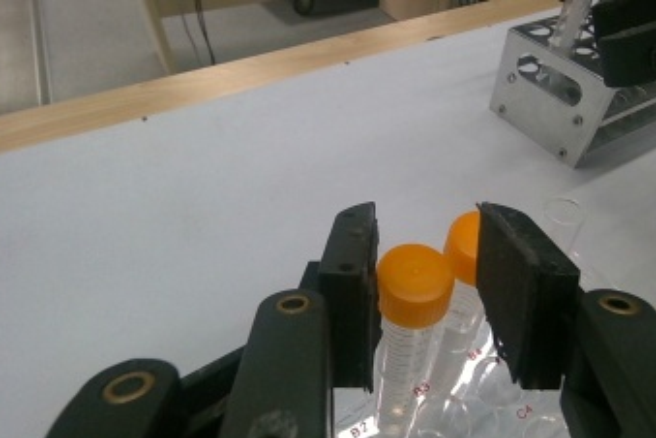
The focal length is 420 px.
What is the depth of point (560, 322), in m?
0.07
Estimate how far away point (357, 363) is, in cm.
8.0
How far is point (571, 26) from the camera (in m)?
0.30
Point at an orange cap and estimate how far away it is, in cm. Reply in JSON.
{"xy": [415, 276], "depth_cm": 9.7}
